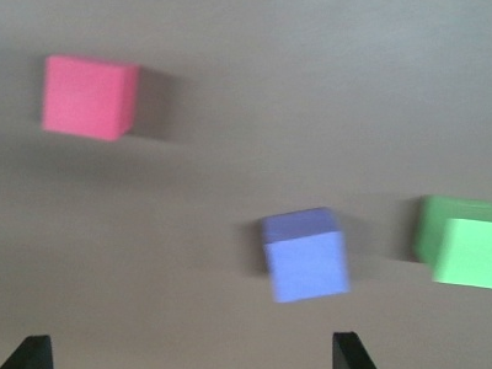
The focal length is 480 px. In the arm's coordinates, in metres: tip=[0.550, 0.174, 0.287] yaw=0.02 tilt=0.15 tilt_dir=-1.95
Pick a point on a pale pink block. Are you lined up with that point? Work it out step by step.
Pale pink block: at (90, 91)
Where the gripper would land: (228, 153)
Error right in the picture ≈ -0.106 m
Error up in the picture ≈ 0.063 m
Picture right, in the arm's axes = (cos(yaw), sin(yaw)) = (cos(0.02), sin(0.02)) = (1.000, 0.020)
Picture up, in the arm's axes = (-sin(yaw), cos(yaw)) = (-0.020, 1.000)
Move = error right * picture right + error up * picture up = -0.106 * (1.000, 0.020) + 0.063 * (-0.020, 1.000) = (-0.107, 0.061) m
Target = tip + move = (0.550, 0.174) + (-0.107, 0.061) = (0.443, 0.235) m
Distance to move = sqrt((-0.107)^2 + 0.061^2) = 0.123 m
Lined up (within 0.02 m)? 0.123 >= 0.02, so no
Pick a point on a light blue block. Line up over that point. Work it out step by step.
Light blue block: at (303, 241)
Where the gripper would land: (228, 153)
Error right in the picture ≈ 0.065 m
Error up in the picture ≈ -0.062 m
Picture right, in the arm's axes = (cos(yaw), sin(yaw)) = (cos(0.02), sin(0.02)) = (1.000, 0.020)
Picture up, in the arm's axes = (-sin(yaw), cos(yaw)) = (-0.020, 1.000)
Move = error right * picture right + error up * picture up = 0.065 * (1.000, 0.020) + (-0.062) * (-0.020, 1.000) = (0.066, -0.061) m
Target = tip + move = (0.550, 0.174) + (0.066, -0.061) = (0.616, 0.113) m
Distance to move = sqrt(0.066^2 + (-0.061)^2) = 0.090 m
Already lined up (within 0.02 m)? 0.090 >= 0.02, so no
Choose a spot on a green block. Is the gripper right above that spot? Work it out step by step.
Green block: at (470, 239)
Where the gripper would land: (228, 153)
Error right in the picture ≈ 0.202 m
Error up in the picture ≈ -0.058 m
Picture right, in the arm's axes = (cos(yaw), sin(yaw)) = (cos(0.02), sin(0.02)) = (1.000, 0.020)
Picture up, in the arm's axes = (-sin(yaw), cos(yaw)) = (-0.020, 1.000)
Move = error right * picture right + error up * picture up = 0.202 * (1.000, 0.020) + (-0.058) * (-0.020, 1.000) = (0.203, -0.054) m
Target = tip + move = (0.550, 0.174) + (0.203, -0.054) = (0.753, 0.120) m
Distance to move = sqrt(0.203^2 + (-0.054)^2) = 0.210 m
Lined up (within 0.02 m)? 0.210 >= 0.02, so no
